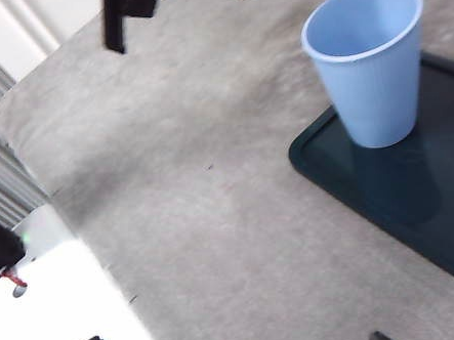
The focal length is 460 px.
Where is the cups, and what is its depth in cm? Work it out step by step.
Position in the image: (365, 60)
Edge pixels: (317, 71), (418, 71)
Size in the image = 418 - 317 = 101 px
Real size: about 7.4 cm
Distance = focal length * real size / size in the image = 460 * 7.4 / 101 = 33.7 cm
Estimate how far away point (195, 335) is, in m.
0.38
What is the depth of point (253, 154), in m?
0.46
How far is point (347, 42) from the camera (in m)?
0.37
